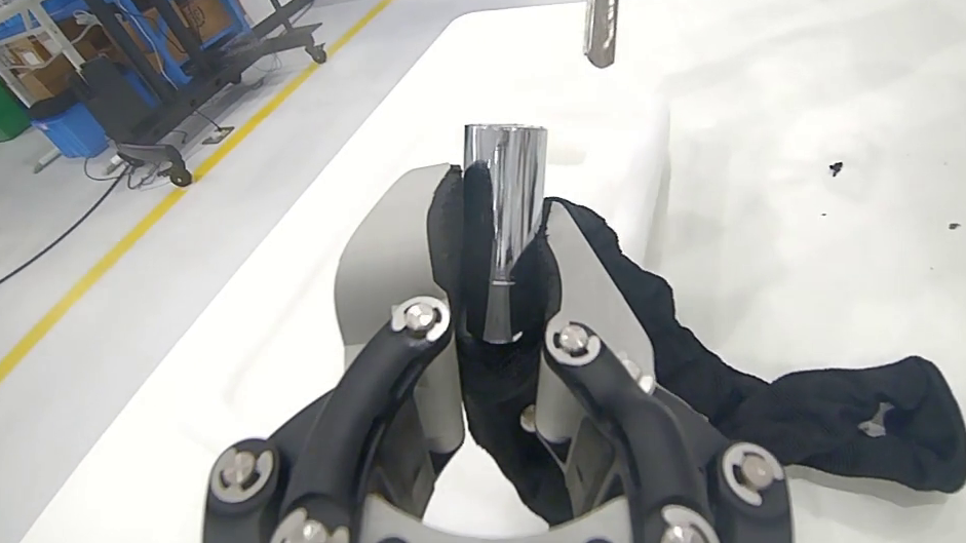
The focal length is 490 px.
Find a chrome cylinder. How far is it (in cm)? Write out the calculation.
Pixel: (505, 161)
Edges: (496, 342), (506, 125)
Size in pixels = sqrt((506 - 496)^2 + (342 - 125)^2) = 217 px
True size ≈ 4.7 cm
Distance = focal length * true size / size in pixels = 490 * 4.7 / 217 = 10.6 cm
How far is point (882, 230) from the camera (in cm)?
27.9
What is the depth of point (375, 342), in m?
0.080
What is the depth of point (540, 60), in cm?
53.4
